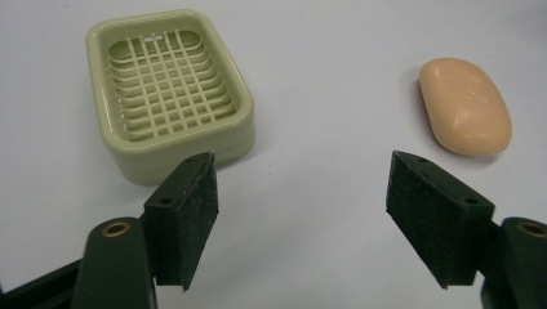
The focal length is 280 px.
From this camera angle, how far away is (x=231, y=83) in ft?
0.57

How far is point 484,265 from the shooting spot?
6.7 cm

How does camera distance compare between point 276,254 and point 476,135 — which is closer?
point 276,254

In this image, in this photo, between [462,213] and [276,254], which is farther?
[276,254]

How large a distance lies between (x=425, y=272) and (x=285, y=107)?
0.14 metres

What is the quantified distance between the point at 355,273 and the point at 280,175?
0.226 feet

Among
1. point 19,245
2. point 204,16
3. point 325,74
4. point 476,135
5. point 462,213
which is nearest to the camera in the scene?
point 462,213

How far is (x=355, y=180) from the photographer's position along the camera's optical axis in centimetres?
17.7

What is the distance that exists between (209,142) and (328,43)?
164 millimetres

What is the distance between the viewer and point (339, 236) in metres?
0.16

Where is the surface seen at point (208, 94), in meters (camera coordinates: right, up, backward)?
(-0.042, 0.040, -0.186)

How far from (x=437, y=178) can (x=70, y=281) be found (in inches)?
3.75

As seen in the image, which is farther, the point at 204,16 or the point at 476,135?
the point at 204,16

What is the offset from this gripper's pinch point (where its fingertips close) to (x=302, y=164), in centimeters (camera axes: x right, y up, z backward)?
(0.9, 0.0, -6.8)

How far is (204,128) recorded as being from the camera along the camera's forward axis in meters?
0.15

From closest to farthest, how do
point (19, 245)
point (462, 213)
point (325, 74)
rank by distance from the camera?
point (462, 213), point (19, 245), point (325, 74)

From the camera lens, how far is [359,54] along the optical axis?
0.25m

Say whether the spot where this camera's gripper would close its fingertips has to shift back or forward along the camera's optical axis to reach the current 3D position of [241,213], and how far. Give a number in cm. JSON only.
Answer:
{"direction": "forward", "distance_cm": 4.6}

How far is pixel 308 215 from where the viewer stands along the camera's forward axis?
0.16m

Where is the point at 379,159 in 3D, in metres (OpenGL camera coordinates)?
(0.073, -0.003, -0.188)

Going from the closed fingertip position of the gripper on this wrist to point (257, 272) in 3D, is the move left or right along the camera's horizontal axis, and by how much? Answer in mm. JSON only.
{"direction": "left", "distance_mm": 18}

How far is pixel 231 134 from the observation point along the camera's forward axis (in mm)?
159

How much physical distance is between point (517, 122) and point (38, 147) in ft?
1.13

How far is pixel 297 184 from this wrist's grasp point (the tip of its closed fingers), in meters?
0.06

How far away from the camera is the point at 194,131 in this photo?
148 millimetres

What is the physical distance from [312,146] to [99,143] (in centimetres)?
13.7

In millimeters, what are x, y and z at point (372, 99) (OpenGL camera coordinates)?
(79, 43, -220)
